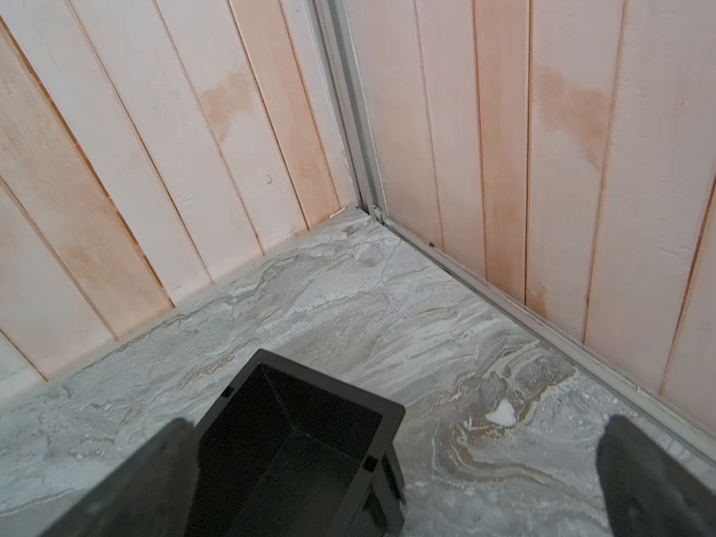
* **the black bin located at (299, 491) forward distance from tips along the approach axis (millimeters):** 120
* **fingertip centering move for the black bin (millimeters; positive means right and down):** (-81, 219)
